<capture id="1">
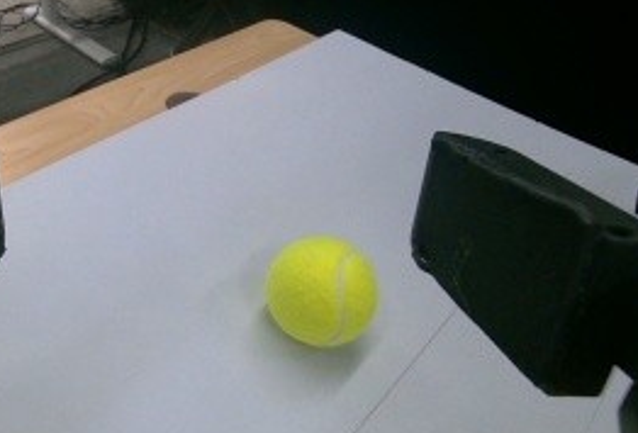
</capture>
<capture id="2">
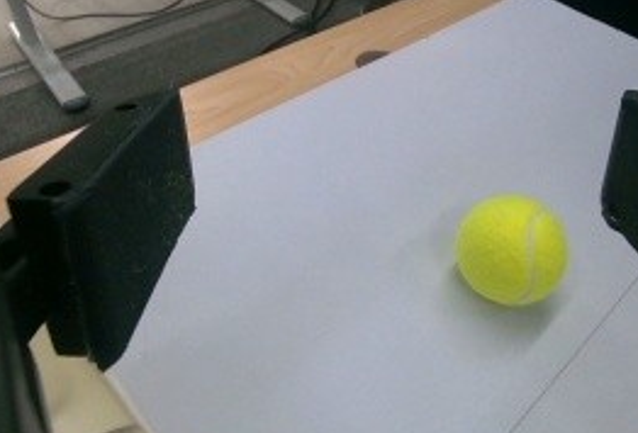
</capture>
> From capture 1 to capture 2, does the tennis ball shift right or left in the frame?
Right.
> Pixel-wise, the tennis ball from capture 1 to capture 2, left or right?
Right.
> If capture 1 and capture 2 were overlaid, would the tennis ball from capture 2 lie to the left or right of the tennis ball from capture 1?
Right.
